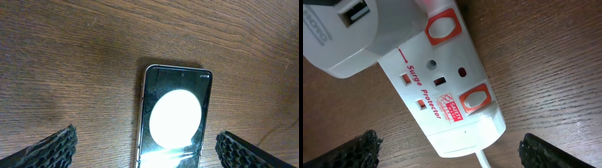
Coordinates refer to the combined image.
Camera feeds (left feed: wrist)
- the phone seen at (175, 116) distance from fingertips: 4.8 centimeters
